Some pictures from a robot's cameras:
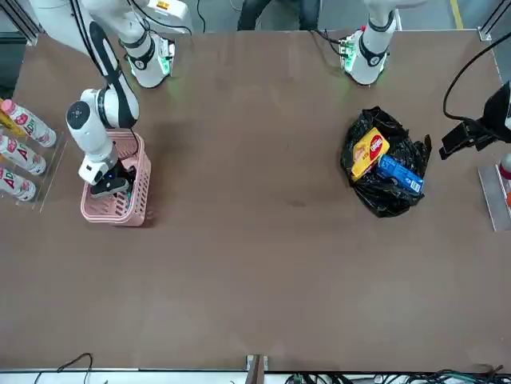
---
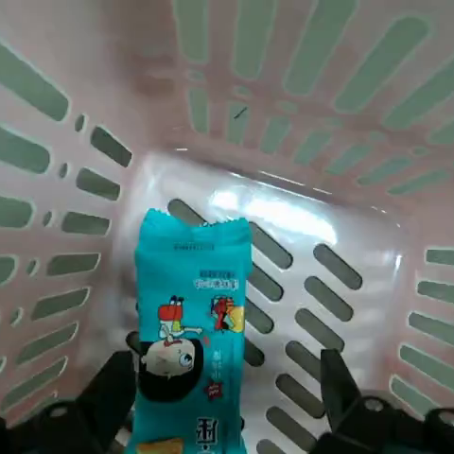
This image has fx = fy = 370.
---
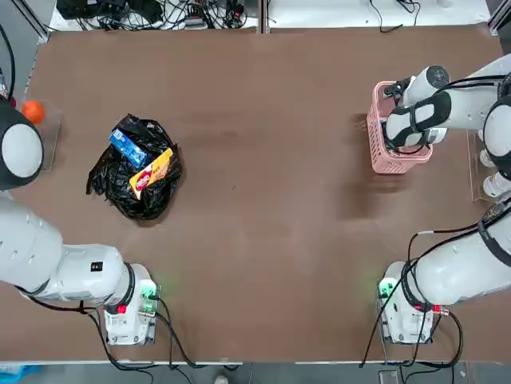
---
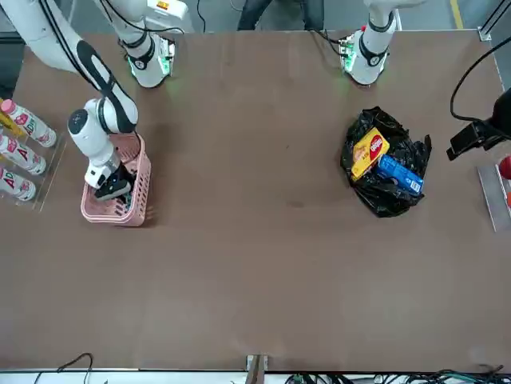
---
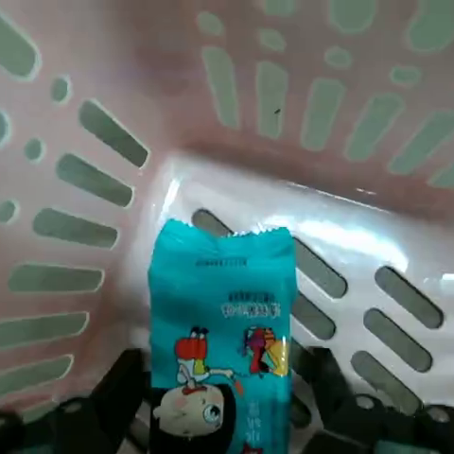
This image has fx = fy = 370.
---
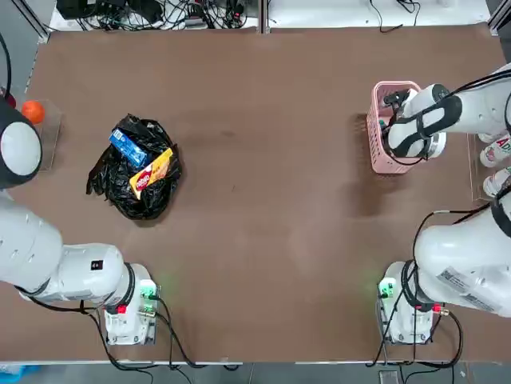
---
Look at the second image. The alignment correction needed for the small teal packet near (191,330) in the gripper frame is 0.7in to the left and 0.4in up.
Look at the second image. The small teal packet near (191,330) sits 6.3in from the camera.
